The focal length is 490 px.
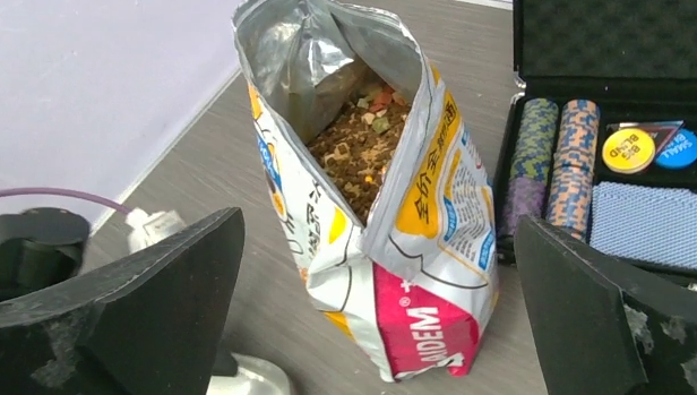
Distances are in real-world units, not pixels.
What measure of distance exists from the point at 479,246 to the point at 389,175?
5.34 inches

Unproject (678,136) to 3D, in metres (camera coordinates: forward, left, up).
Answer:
(0.480, -0.344, 0.063)

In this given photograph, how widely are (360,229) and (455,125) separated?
11.9cm

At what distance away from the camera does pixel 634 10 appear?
47.3 centimetres

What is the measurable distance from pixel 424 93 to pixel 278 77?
6.91 inches

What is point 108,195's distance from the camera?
796 mm

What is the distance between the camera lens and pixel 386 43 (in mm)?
342

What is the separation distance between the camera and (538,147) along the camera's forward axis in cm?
50.3

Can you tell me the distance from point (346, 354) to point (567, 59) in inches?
15.90

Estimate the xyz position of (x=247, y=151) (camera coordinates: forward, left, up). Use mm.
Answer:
(729, 147, 69)

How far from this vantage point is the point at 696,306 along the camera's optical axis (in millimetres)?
76

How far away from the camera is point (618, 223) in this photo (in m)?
0.45

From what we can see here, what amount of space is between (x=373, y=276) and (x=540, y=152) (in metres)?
0.26

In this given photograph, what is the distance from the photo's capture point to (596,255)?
105 millimetres

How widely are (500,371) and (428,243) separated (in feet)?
0.70

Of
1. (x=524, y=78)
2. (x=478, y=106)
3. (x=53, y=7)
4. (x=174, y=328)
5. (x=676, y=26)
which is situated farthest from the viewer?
(x=53, y=7)

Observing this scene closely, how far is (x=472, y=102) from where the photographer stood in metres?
0.62

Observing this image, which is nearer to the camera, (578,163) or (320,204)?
(320,204)

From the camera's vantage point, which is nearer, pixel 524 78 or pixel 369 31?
pixel 369 31

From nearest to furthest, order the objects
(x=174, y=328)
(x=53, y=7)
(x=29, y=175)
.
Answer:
(x=174, y=328)
(x=53, y=7)
(x=29, y=175)

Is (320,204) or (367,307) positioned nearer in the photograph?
(320,204)

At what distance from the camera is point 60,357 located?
7.3 cm

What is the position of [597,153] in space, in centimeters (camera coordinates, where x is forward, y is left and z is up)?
(50.1, -26.7, 4.7)
